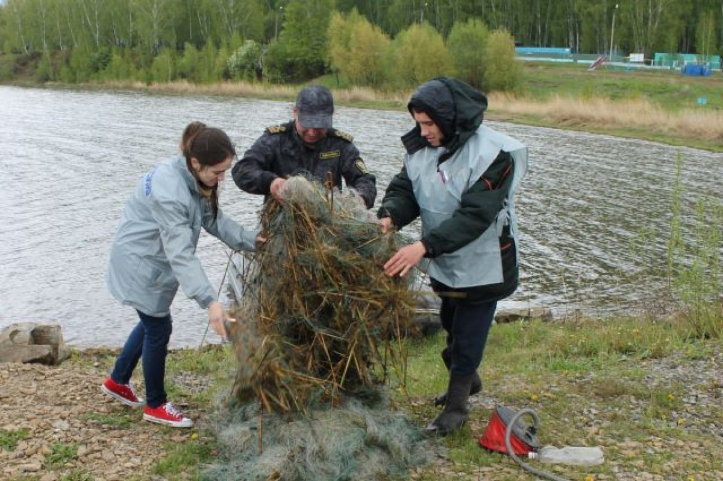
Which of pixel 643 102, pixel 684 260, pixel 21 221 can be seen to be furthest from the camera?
pixel 643 102

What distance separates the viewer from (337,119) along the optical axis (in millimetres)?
41625

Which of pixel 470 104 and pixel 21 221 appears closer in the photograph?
pixel 470 104

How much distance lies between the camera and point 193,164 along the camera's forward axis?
5246mm

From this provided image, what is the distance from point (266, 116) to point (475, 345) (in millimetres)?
40122

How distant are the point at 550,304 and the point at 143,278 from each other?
8.65 m

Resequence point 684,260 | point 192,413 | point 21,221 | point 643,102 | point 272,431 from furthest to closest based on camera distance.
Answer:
point 643,102 > point 21,221 > point 684,260 > point 192,413 > point 272,431

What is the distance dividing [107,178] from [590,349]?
18.8 m

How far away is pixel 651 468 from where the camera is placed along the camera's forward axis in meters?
5.37

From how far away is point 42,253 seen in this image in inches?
625

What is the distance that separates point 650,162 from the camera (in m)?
28.4

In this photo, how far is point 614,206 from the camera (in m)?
20.9

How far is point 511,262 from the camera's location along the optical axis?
18.2 ft

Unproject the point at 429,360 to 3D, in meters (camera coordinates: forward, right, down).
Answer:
(8.73, 0.73, 1.29)

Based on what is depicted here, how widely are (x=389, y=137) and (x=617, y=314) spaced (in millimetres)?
23632

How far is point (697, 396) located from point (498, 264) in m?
2.59

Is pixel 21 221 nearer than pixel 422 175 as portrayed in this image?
No

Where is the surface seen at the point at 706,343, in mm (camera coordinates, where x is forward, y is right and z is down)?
(8406, 3580, 1063)

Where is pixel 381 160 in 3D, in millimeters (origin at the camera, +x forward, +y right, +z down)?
(27500, 685, -2700)

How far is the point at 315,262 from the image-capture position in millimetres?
4984

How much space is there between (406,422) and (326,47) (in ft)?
252

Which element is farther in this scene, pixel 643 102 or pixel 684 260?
pixel 643 102

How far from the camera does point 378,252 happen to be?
16.9ft
